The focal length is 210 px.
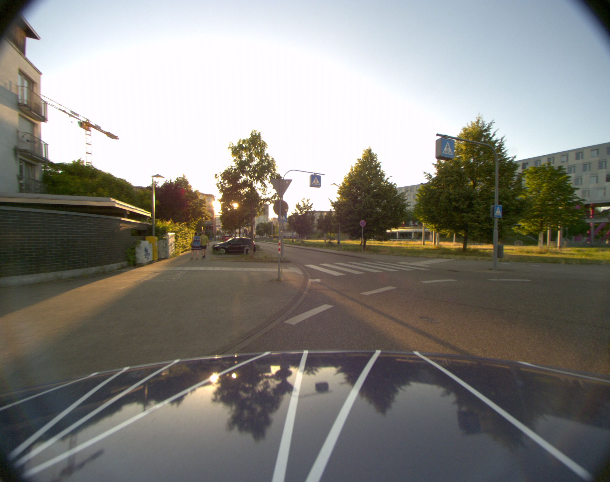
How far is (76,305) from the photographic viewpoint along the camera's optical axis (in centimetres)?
467

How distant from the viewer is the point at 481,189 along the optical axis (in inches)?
620

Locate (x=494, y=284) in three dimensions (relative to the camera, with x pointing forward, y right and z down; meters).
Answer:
(7.98, 7.02, 1.52)

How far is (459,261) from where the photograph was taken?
14.0 meters

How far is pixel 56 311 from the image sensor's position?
4308mm

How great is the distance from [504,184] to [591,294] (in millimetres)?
11989

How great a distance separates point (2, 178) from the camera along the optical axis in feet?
39.2

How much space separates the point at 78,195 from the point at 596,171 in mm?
107231

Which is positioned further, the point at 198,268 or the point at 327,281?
the point at 198,268

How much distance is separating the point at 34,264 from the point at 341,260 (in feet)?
46.2

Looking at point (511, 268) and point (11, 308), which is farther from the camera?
point (511, 268)

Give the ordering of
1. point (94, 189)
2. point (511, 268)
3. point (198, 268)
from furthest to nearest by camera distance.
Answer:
point (94, 189) > point (511, 268) > point (198, 268)

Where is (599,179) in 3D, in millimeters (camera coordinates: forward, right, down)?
(59193, 81077, -17701)

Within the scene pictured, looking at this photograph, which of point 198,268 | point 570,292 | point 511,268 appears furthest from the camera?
point 511,268

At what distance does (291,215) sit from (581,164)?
86.8m

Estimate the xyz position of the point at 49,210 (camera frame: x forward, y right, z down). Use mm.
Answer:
(7903, -9466, -1220)

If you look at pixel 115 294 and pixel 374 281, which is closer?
pixel 115 294

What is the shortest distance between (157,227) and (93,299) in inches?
309

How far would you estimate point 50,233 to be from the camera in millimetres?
5936

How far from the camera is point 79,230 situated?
6.57 metres

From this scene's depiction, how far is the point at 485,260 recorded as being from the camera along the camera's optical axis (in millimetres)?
14287

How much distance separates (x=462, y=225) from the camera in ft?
63.9

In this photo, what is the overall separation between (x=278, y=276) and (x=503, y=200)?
53.6 feet
